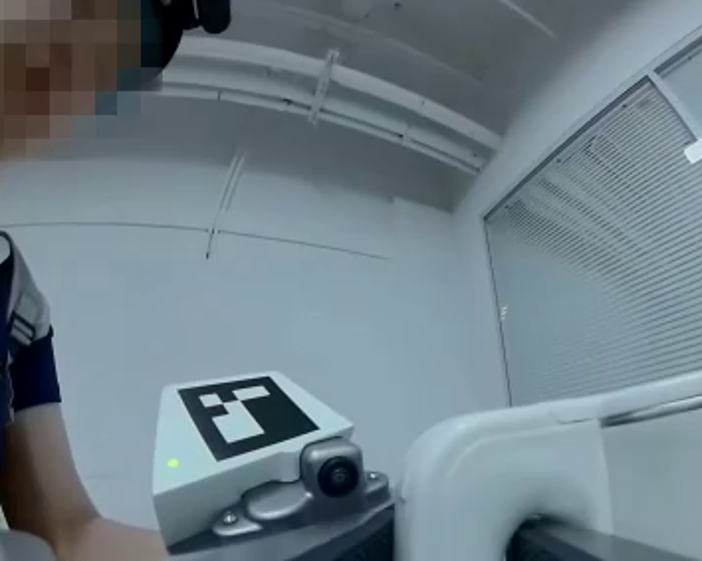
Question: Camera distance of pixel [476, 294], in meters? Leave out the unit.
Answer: 1.346

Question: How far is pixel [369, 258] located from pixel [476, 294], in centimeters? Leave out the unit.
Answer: 53.5

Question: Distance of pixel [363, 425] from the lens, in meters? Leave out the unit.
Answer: 1.060

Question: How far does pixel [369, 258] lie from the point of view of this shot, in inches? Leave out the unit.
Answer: 56.7

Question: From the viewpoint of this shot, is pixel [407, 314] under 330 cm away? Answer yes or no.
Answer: Yes.

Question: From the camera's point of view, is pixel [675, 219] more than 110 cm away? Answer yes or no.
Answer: No.

